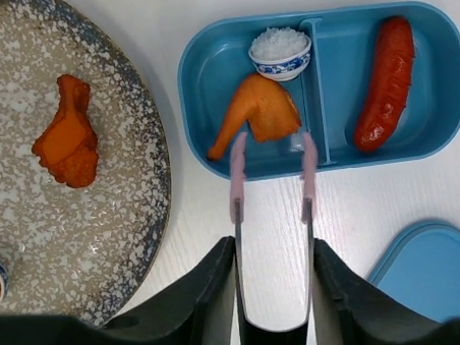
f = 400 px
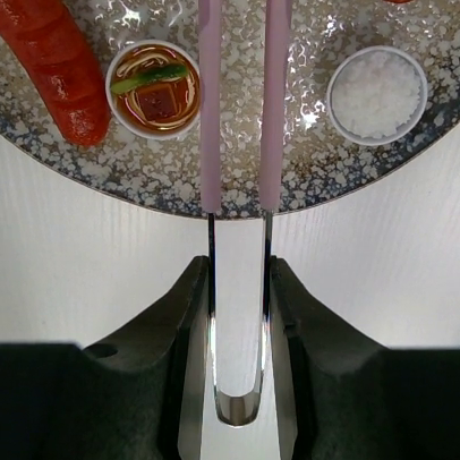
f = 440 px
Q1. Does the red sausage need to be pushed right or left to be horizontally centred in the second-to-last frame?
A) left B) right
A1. A)

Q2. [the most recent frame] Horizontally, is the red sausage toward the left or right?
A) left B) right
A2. A)

